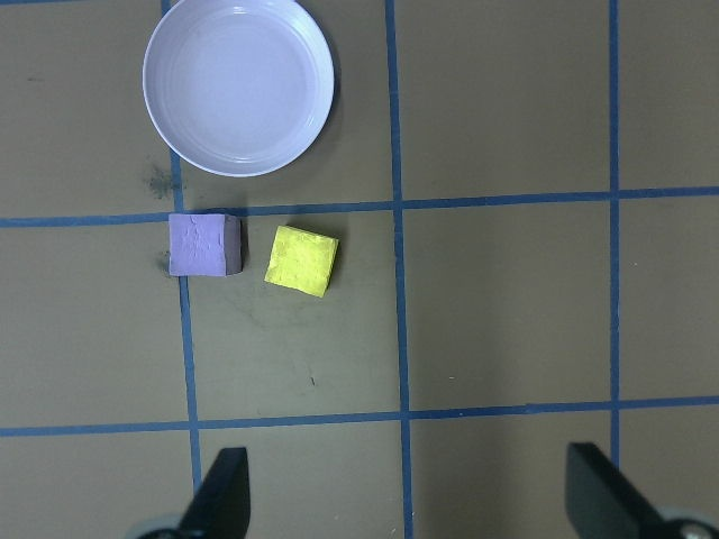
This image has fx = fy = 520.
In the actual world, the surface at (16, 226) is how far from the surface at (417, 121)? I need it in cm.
Approximately 45.9cm.

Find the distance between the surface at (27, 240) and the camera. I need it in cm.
Approximately 57.5cm.

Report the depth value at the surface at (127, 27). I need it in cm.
Approximately 56.0cm.

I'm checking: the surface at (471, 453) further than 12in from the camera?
Yes.

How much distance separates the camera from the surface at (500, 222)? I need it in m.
Approximately 0.578m.

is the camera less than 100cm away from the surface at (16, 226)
Yes.

